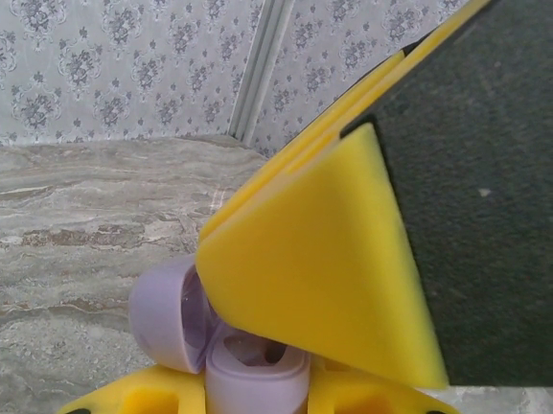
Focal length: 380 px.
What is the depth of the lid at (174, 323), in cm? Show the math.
Actual span ≈ 2.0 cm
Endpoints: (152, 268), (194, 372)
Apparent span = √((194 - 152)² + (372 - 268)²) = 112 px
Depth = focal length × actual span / apparent span = 380 × 2.0 / 112 = 6.8 cm
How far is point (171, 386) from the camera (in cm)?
6.7
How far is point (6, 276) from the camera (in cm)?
31.0
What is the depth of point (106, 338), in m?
0.290
